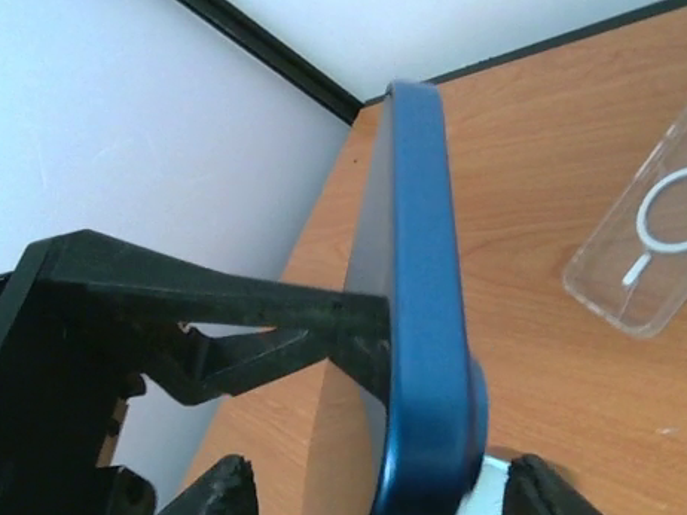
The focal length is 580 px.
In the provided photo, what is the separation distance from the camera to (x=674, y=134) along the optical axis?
0.35 meters

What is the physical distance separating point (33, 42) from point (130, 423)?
46.1cm

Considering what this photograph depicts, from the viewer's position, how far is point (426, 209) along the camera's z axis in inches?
2.77

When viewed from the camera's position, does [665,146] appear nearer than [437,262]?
No

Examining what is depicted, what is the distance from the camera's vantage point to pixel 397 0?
59.5cm

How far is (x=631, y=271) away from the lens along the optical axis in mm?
331

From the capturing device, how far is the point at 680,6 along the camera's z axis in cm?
42.1

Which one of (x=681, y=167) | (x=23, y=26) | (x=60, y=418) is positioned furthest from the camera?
(x=23, y=26)

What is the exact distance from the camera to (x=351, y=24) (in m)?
0.67

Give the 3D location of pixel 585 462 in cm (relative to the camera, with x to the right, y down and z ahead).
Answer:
(12.9, 10.9, 30.0)

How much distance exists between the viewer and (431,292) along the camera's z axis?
0.207 ft

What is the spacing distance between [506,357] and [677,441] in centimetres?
12.5

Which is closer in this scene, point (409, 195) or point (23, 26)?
point (409, 195)

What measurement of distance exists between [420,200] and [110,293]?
0.345 feet

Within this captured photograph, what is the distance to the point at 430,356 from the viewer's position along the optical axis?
5.8 centimetres

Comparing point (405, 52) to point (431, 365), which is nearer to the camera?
point (431, 365)

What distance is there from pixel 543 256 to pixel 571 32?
0.781 ft

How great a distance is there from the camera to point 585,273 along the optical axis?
0.36m

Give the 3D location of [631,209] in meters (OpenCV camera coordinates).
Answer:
(0.178, -0.030, 0.352)

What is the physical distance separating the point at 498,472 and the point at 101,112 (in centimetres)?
60.9

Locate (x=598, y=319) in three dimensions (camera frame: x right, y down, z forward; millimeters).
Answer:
(151, 36, 335)

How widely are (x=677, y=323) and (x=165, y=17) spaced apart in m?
0.68

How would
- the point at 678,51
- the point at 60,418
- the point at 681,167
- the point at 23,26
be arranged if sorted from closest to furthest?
1. the point at 60,418
2. the point at 681,167
3. the point at 678,51
4. the point at 23,26
